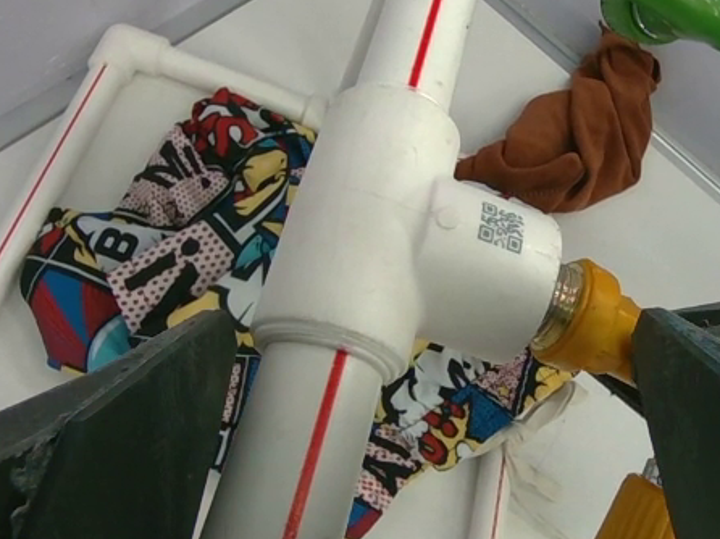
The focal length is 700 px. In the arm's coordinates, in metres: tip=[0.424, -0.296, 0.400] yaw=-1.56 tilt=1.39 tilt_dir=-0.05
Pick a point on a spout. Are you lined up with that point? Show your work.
Spout: at (665, 5)
Spot straight below the gripper: (432, 319)
Offset right in the picture ≈ 0.096 m
Offset up in the picture ≈ 0.141 m
Picture right, in the arm's axes = (cos(yaw), sin(yaw)) = (cos(-1.56), sin(-1.56)) = (0.011, -1.000)
Picture up, in the arm's axes = (-sin(yaw), cos(yaw)) = (1.000, 0.011)
Move = offset right * picture right + offset up * picture up = 0.096 * (0.011, -1.000) + 0.141 * (1.000, 0.011) = (0.142, -0.094) m
Target = tip + move = (0.424, -0.296) + (0.142, -0.094) = (0.566, -0.390) m
Length of the move = sqrt(0.142^2 + (-0.094)^2) = 0.170 m
Lined up (within 0.02 m)? 0.170 >= 0.02, so no
